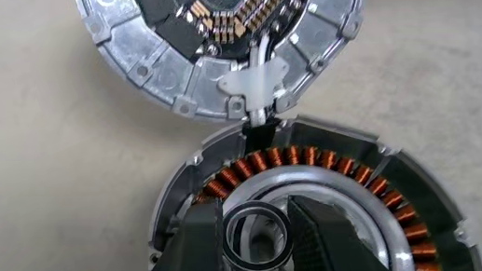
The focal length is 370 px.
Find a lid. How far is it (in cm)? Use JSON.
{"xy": [224, 34], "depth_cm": 11.5}
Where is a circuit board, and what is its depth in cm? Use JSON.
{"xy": [211, 2], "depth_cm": 11.3}
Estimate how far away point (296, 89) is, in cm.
12.1
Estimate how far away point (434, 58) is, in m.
0.18
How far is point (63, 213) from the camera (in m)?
0.13
